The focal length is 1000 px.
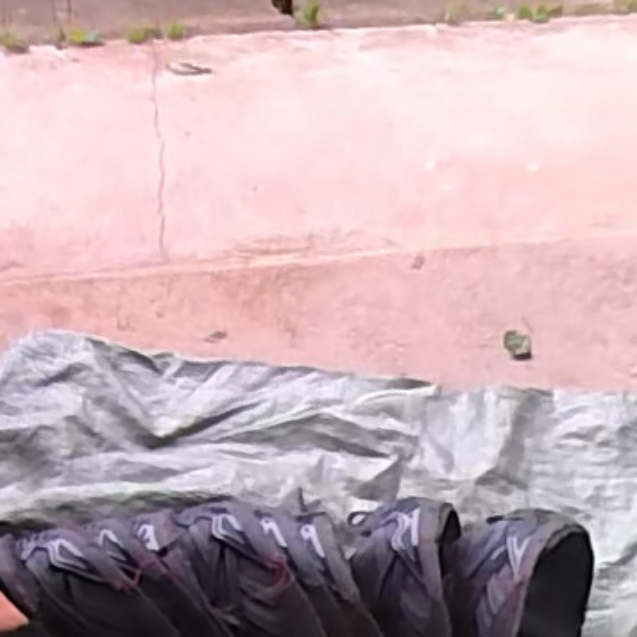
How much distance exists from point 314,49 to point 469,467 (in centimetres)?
115.4

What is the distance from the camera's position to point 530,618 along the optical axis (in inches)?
36.49

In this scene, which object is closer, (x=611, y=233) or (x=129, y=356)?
(x=129, y=356)

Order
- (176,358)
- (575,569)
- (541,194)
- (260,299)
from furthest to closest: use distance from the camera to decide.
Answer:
1. (541,194)
2. (260,299)
3. (176,358)
4. (575,569)

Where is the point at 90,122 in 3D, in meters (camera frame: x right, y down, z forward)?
(-0.374, -0.319, 1.640)

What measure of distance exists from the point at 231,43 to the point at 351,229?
2.057 feet

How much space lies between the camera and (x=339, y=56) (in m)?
1.968

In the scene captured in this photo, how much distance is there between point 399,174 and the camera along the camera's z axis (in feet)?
5.490

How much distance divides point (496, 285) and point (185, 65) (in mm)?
829

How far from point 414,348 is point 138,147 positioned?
61.4 cm

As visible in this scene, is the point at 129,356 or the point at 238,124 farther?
the point at 238,124

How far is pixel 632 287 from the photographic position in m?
1.402

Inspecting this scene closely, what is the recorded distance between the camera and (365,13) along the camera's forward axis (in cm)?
223.6

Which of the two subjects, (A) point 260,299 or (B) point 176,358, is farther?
(A) point 260,299

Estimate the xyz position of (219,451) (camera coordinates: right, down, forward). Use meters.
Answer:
(-0.106, 0.143, 1.057)

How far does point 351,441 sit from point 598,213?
2.335 ft

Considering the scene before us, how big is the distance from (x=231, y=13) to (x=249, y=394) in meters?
1.307

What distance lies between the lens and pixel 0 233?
54.99 inches

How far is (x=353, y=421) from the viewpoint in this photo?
109.2 cm

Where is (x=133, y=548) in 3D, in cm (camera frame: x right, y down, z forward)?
(-15.1, 18.7, 79.2)

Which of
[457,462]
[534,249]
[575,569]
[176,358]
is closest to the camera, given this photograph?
[575,569]

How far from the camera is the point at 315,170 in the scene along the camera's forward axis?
1700mm

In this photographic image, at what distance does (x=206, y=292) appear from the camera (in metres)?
1.298
